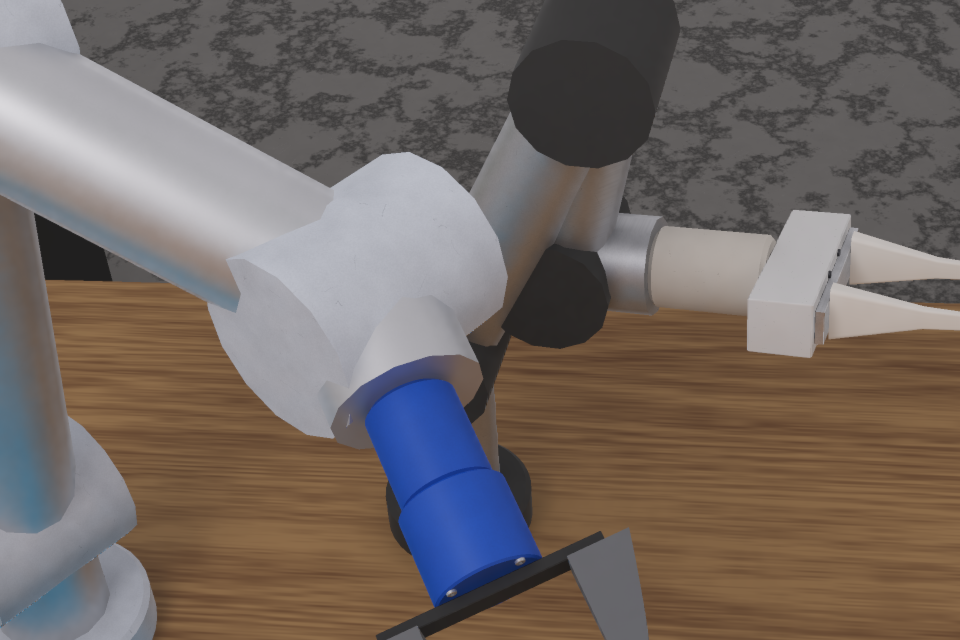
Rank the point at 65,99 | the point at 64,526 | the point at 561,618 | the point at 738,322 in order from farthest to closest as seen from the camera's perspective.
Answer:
the point at 738,322 → the point at 561,618 → the point at 64,526 → the point at 65,99

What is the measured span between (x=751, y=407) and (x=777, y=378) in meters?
0.044

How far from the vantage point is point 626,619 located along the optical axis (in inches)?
26.88

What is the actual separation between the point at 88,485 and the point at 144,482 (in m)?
0.224

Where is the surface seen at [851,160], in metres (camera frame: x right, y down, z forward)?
(0.765, -0.328, 3.147)

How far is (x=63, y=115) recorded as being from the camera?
732mm

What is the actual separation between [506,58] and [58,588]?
261.9 centimetres

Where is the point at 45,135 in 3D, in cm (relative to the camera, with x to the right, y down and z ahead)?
(-20.8, -8.8, 73.1)

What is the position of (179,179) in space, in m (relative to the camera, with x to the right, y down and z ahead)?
(-0.145, -0.068, 0.739)

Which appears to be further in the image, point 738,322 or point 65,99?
point 738,322

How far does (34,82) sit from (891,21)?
10.228 feet

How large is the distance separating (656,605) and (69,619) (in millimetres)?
424

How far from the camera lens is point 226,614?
1.148m

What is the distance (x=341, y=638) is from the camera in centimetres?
112.5

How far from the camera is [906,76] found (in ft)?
11.086

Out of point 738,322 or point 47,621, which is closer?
point 47,621

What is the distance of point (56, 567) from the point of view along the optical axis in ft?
3.371

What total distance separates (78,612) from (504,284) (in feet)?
1.540

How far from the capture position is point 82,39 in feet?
12.148

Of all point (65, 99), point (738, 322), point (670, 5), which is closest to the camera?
point (65, 99)

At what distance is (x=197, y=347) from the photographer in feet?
4.539

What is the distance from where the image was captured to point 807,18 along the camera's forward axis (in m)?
3.594
